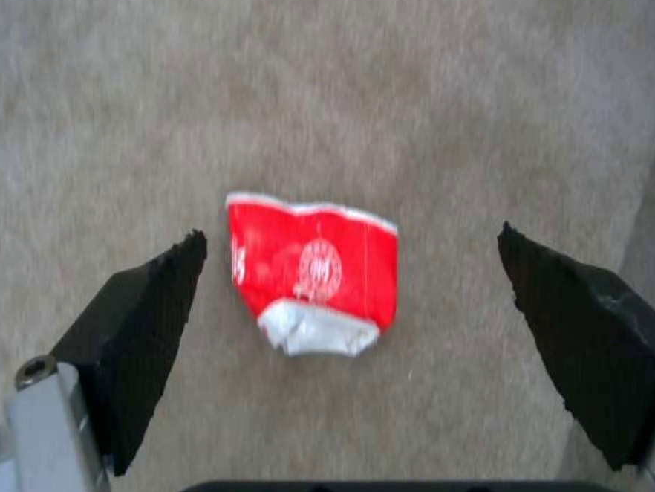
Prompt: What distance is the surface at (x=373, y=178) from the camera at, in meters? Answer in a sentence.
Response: Seen from the camera, the surface at (x=373, y=178) lies at a depth of 0.360 m.

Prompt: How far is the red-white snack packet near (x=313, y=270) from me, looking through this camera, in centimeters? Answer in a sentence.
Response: Along the camera's viewing axis, the red-white snack packet near (x=313, y=270) is 30.8 cm out.

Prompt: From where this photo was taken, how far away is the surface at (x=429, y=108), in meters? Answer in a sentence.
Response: The surface at (x=429, y=108) lies at roughly 0.396 m from the camera.

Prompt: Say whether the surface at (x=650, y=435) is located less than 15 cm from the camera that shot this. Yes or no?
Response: Yes

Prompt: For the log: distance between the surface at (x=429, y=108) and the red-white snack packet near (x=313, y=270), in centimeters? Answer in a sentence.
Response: The straight-line distance between the surface at (x=429, y=108) and the red-white snack packet near (x=313, y=270) is 19.9 cm.

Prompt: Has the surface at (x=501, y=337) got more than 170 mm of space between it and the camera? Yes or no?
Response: Yes

